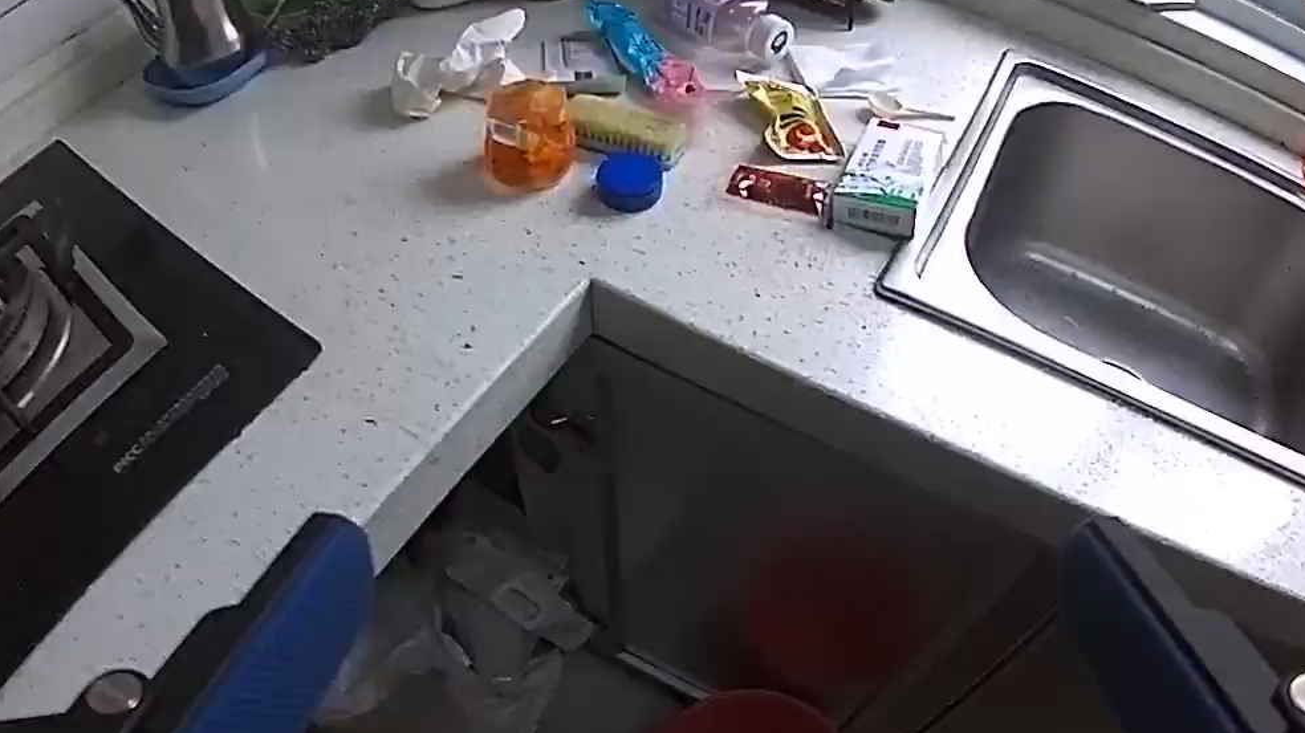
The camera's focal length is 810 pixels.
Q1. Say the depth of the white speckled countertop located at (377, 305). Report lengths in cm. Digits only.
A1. 45.5

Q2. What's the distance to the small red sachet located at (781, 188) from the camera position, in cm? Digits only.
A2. 55.3

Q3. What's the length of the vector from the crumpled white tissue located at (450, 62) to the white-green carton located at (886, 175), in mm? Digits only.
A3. 326

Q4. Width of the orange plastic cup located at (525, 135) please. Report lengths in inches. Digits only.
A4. 2.3

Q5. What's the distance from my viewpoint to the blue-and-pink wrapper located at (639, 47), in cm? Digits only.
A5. 64.9

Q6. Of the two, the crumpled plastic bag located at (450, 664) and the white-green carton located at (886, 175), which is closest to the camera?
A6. white-green carton

